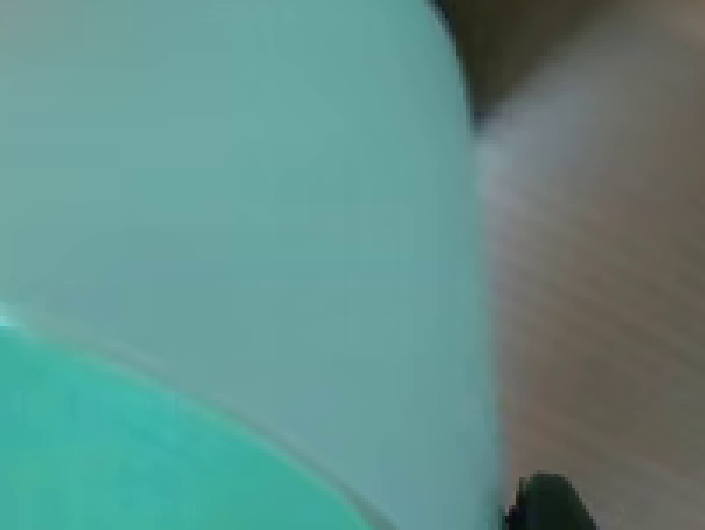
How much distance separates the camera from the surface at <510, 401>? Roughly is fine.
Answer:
7 in.
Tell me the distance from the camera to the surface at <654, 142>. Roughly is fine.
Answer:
6 in.
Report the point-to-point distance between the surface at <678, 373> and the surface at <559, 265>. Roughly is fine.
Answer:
1 in.
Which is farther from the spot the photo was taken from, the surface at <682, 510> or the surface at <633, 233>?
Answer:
The surface at <682, 510>.
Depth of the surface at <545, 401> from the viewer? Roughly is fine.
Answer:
7 in.
